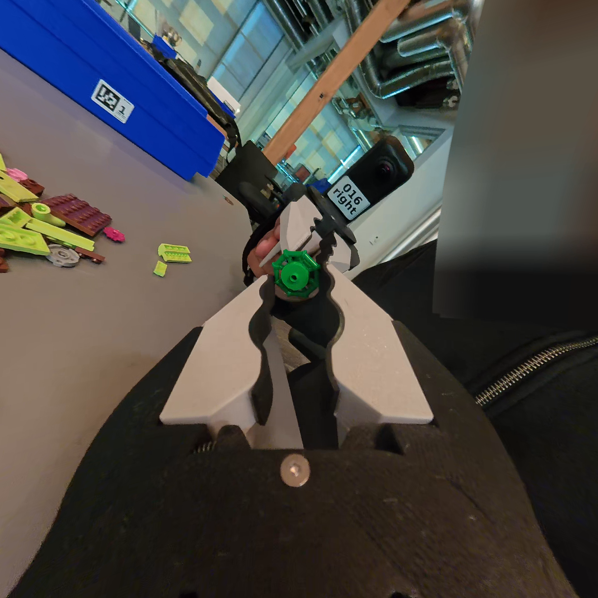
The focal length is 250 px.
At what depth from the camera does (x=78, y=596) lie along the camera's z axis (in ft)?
0.119

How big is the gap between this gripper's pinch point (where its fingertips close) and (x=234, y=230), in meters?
0.341

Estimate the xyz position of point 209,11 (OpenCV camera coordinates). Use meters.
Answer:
(-1.735, -5.599, 4.878)

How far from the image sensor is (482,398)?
18.6 centimetres

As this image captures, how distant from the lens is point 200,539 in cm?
4.1

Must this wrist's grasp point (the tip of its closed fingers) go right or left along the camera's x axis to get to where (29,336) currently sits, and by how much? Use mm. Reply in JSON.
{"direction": "left", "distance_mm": 126}

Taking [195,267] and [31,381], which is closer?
[31,381]

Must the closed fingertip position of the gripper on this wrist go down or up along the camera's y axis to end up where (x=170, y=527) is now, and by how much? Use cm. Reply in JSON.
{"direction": "down", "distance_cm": 5.3}

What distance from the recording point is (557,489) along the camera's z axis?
0.452 ft

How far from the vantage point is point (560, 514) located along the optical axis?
0.134 m

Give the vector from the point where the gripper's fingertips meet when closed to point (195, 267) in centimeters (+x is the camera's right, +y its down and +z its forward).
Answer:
(-11.1, -1.9, 11.7)

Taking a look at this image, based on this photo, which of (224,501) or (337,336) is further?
(337,336)

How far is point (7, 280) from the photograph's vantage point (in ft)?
0.417

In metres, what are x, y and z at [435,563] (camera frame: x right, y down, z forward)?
(0.021, 0.042, 0.039)

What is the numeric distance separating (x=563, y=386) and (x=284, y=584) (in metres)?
0.218

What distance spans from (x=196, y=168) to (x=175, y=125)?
6.6 centimetres

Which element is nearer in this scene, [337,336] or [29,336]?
[337,336]

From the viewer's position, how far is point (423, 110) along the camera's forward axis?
127.75 inches

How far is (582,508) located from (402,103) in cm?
488.7

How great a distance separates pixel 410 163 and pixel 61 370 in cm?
28.8

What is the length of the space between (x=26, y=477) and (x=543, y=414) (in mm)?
263

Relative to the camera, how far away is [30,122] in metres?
0.231

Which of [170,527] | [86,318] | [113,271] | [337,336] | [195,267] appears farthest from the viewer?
[195,267]

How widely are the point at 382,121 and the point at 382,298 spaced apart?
4602 mm

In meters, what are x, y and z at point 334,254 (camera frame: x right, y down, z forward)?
(0.025, -0.032, 0.178)

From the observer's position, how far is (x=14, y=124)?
8.43 inches

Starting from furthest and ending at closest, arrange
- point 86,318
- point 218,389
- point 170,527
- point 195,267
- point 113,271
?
point 195,267 → point 113,271 → point 86,318 → point 218,389 → point 170,527
